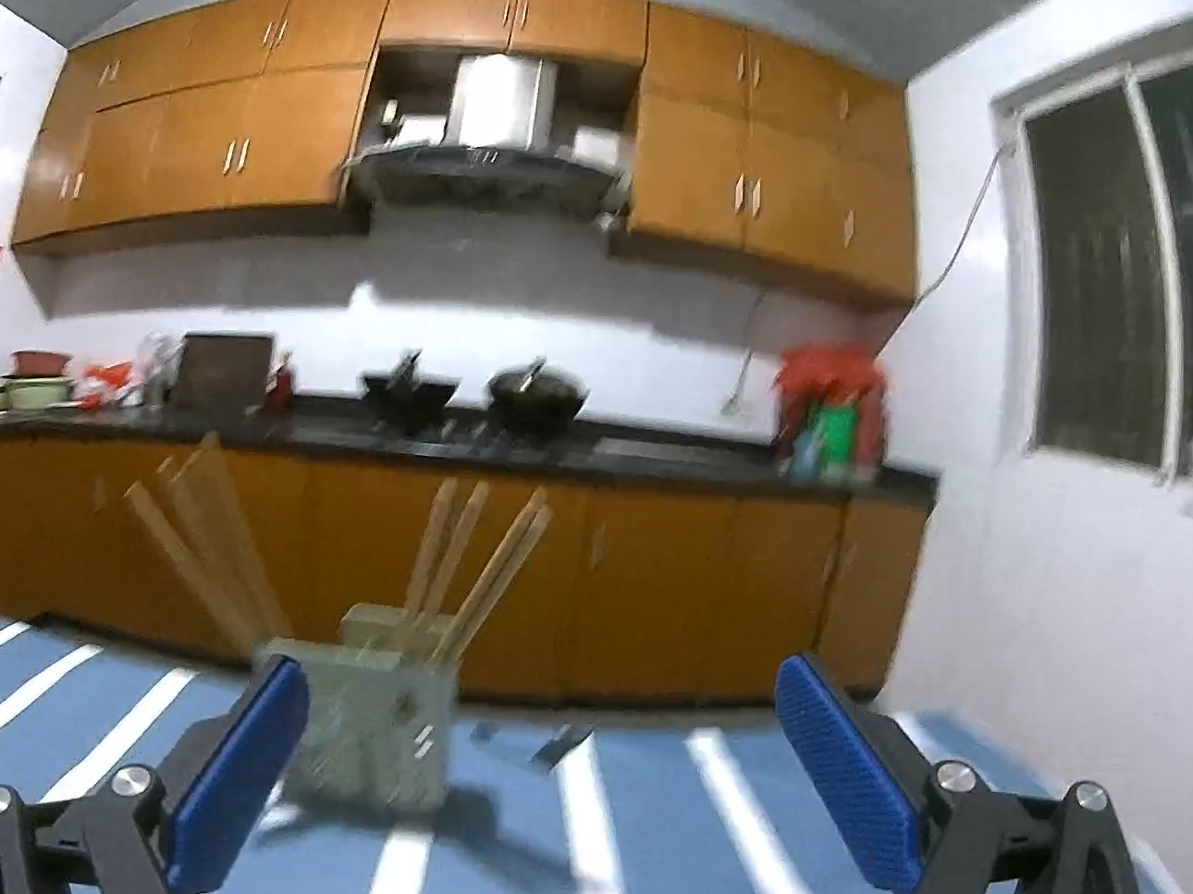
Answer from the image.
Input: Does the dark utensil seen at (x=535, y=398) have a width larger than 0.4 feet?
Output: Yes
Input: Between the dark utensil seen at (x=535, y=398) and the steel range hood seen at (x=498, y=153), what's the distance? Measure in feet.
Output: 2.5
